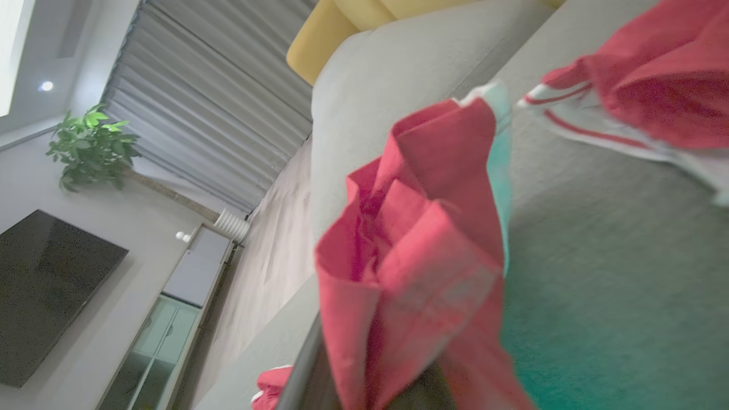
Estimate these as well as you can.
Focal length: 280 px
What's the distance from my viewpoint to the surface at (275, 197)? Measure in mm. 3014 mm.
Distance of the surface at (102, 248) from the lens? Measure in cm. 222.5 cm.
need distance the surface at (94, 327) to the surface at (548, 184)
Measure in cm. 275.1 cm.
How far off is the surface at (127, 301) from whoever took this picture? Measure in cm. 215.5 cm.
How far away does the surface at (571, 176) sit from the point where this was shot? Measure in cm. 15.0 cm.
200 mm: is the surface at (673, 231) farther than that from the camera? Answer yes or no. No.
